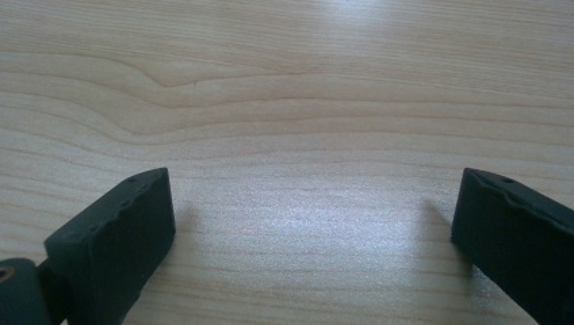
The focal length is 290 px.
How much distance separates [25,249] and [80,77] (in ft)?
0.241

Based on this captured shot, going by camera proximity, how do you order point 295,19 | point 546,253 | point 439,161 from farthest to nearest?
point 295,19 > point 439,161 > point 546,253

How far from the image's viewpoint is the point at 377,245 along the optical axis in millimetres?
96

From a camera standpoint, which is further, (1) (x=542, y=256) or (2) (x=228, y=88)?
(2) (x=228, y=88)

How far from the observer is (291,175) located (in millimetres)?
107

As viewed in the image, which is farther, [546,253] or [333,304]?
[333,304]

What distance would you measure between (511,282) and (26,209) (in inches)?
5.82

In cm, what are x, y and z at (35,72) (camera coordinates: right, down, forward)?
(-11.1, -4.0, 12.9)

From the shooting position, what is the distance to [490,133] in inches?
4.49

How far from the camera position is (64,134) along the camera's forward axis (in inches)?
4.52

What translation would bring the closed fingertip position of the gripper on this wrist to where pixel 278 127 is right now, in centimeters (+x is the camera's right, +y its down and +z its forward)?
(-1.2, -2.2, 0.3)

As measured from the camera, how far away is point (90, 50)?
13.5 cm

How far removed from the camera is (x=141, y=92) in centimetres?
12.4

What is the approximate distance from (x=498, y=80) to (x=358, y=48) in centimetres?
6.2

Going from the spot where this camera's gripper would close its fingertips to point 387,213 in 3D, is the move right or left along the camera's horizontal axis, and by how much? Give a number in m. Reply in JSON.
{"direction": "right", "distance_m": 0.026}

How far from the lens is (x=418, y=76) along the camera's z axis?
12.7 cm

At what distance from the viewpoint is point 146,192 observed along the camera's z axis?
0.073 meters

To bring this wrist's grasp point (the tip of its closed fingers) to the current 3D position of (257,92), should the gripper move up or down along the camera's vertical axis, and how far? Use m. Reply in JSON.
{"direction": "up", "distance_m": 0.038}

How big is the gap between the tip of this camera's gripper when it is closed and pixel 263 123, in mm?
30

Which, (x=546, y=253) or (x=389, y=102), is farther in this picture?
(x=389, y=102)

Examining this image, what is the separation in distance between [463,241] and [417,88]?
0.067m

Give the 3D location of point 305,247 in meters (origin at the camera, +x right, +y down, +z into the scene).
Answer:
(0.006, 0.027, 0.096)

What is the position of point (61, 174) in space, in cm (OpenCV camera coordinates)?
(-8.3, 0.4, 10.7)

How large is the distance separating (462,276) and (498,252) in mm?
25

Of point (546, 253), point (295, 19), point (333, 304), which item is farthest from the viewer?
point (295, 19)

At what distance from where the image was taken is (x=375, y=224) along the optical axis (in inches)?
3.89
